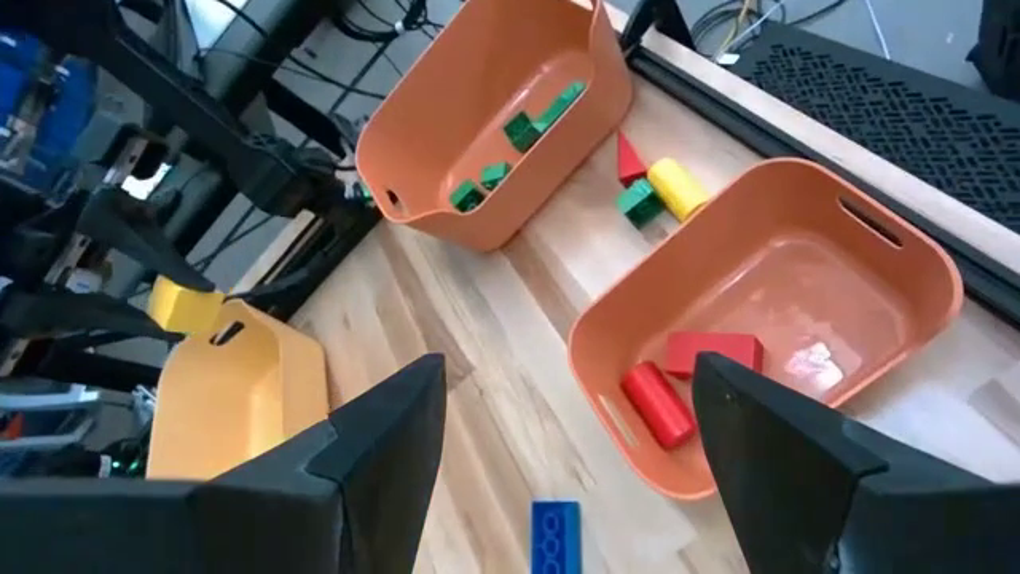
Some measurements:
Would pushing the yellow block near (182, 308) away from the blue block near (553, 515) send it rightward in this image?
No

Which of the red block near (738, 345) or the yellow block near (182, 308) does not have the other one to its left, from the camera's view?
The yellow block

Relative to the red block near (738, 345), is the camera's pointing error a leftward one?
Yes

